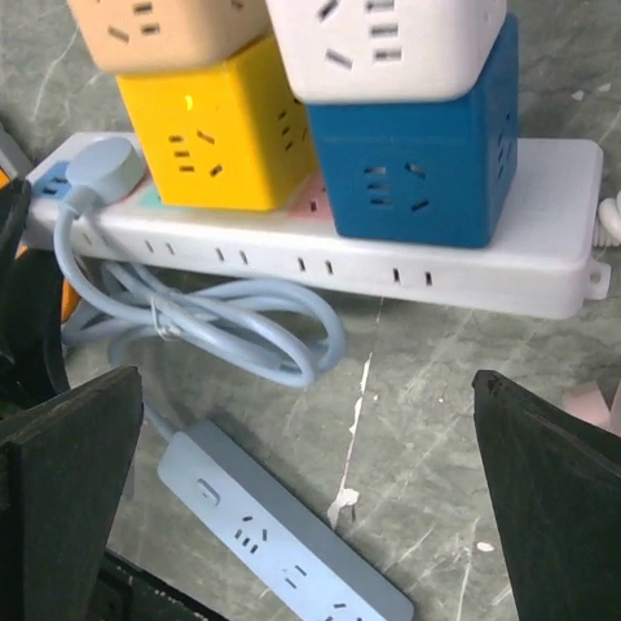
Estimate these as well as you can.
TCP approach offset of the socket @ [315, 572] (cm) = 0.7
